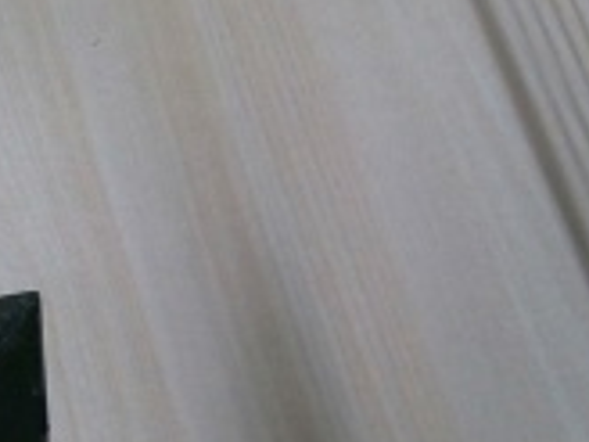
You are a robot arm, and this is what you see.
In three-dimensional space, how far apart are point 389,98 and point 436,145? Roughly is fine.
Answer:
16mm
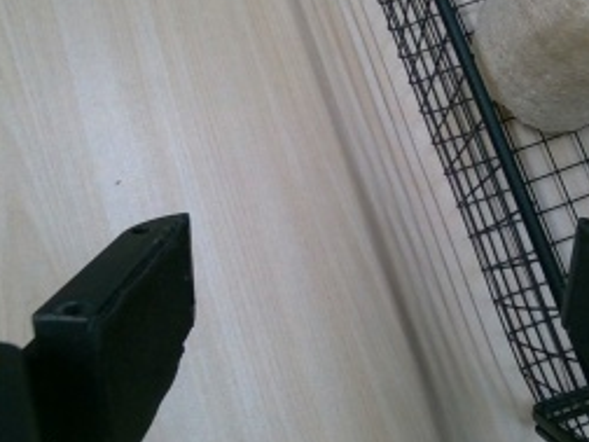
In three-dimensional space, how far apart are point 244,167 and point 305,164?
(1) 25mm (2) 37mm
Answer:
1
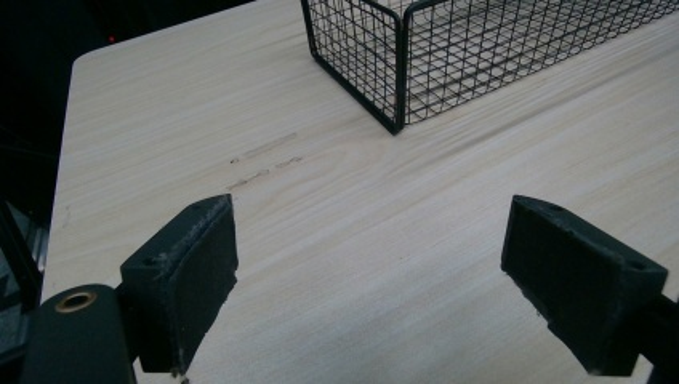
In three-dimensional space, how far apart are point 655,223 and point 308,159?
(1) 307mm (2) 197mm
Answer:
2
